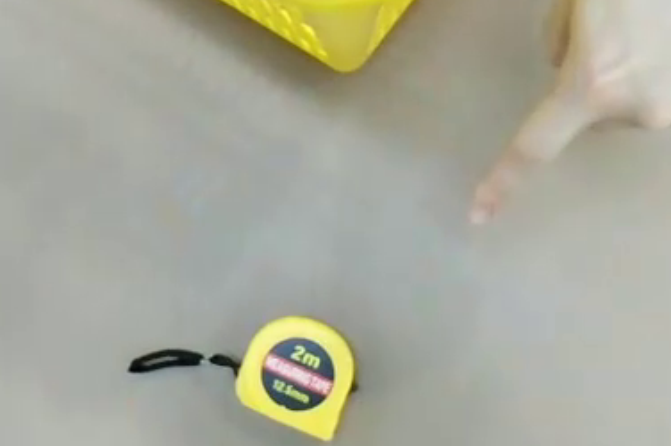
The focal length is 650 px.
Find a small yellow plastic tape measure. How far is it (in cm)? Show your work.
Pixel: (295, 377)
Opposite edges: (246, 351), (349, 392)
Size in the image = √((349 − 246)² + (392 − 351)²) = 111 px
Physical size ≈ 5.8 cm
Depth = focal length × physical size ÷ size in the image = 650 × 5.8 ÷ 111 = 34.0 cm
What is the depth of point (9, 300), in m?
0.383
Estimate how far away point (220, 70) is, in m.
0.366
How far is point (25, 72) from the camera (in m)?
0.382
